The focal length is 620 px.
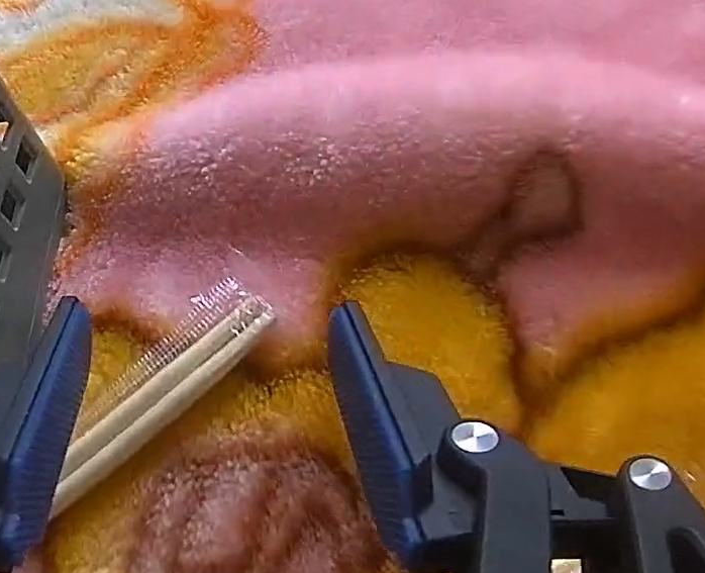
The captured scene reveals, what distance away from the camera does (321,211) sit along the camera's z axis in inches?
5.86

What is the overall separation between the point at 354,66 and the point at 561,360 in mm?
95

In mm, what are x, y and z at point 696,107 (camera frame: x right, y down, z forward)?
(92, -40, 139)

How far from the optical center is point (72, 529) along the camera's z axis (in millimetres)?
124

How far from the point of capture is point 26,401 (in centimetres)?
8.5

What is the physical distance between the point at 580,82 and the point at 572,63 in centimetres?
1.2

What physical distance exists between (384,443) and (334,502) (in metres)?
0.041

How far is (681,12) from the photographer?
0.567 ft

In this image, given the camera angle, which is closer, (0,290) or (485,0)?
(0,290)

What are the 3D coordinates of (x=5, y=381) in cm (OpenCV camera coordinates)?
(-5.4, 1.7, 8.8)

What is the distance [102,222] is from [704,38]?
7.64 inches

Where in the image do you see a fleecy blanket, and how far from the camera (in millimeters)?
[418, 66], 158 millimeters

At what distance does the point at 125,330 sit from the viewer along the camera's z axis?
5.66 inches

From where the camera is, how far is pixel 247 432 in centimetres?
13.3

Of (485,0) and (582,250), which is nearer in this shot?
(582,250)

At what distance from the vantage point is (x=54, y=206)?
152 mm

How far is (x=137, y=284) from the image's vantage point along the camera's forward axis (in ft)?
0.487

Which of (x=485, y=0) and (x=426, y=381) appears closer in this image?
(x=426, y=381)
